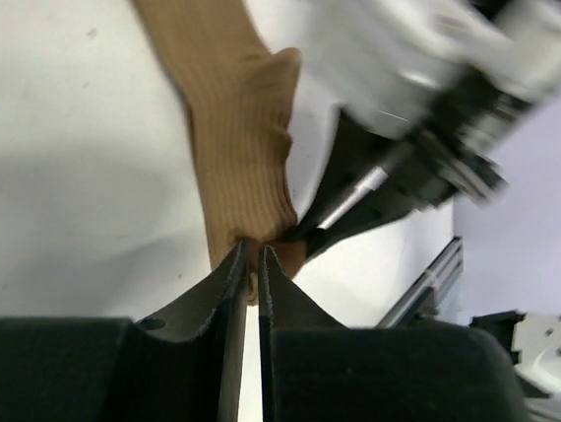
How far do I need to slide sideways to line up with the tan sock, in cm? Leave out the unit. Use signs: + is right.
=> -1.4
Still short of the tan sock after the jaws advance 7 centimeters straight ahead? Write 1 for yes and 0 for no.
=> 1
